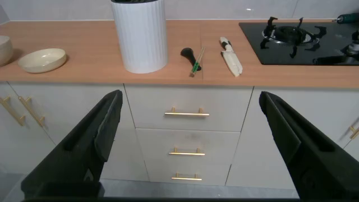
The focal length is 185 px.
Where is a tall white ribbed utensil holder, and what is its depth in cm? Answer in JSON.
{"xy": [140, 34], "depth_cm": 46.4}
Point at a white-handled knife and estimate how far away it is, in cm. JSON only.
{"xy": [230, 56], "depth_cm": 58.0}
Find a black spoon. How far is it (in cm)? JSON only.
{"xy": [191, 55], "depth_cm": 58.1}
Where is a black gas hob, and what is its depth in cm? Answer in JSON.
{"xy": [303, 38], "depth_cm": 68.2}
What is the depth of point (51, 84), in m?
0.566
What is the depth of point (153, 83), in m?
0.516
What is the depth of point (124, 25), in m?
0.451
